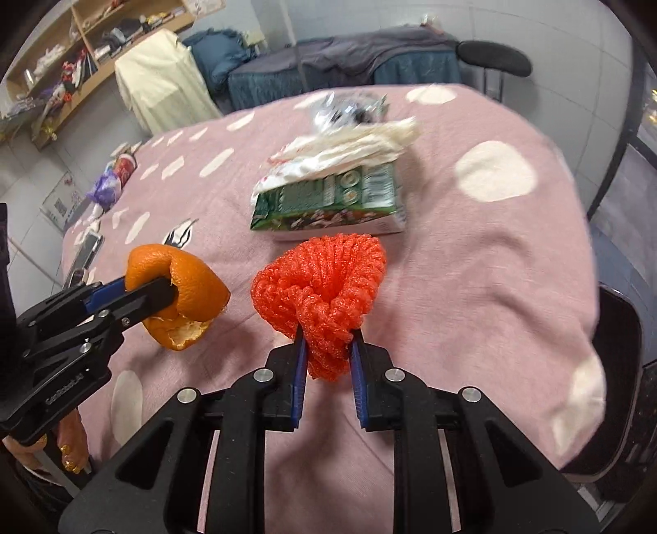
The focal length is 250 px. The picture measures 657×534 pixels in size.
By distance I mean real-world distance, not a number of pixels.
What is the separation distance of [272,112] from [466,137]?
0.351 metres

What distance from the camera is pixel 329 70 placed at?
0.615 m

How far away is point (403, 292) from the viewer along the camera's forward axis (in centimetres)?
17.0

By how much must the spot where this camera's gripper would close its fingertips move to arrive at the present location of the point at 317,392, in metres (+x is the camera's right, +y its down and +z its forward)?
(-0.008, 0.034, 0.000)

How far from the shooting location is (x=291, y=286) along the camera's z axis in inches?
4.80

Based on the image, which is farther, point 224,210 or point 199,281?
point 224,210

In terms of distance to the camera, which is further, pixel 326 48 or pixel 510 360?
pixel 326 48

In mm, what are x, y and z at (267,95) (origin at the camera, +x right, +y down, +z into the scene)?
(-337, -914, 1107)

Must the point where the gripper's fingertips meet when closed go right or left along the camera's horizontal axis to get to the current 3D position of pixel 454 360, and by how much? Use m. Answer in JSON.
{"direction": "right", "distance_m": 0.063}

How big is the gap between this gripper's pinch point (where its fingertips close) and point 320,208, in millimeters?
90

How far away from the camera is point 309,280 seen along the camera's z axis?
12.0 centimetres

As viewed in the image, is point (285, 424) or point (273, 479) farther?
point (273, 479)

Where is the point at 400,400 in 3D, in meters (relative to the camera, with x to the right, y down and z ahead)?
(0.022, 0.042, 0.069)

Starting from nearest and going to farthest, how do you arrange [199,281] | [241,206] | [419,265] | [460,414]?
[460,414], [199,281], [419,265], [241,206]

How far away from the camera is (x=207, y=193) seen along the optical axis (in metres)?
0.292

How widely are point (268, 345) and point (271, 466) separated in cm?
8.7

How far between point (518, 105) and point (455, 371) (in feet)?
3.986

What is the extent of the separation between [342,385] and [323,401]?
1.4 cm

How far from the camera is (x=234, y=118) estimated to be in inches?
19.73

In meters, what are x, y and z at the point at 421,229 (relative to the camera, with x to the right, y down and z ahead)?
(0.069, -0.028, 0.183)

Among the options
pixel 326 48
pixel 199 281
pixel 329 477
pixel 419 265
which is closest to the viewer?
pixel 329 477

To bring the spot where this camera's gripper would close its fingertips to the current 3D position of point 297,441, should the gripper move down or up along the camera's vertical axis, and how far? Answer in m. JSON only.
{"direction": "down", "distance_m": 0.055}

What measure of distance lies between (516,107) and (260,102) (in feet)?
4.499

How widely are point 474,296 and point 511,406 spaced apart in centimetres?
6.7

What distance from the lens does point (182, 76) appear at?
946mm

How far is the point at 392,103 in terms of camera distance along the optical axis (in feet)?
0.868

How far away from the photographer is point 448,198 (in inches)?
6.81
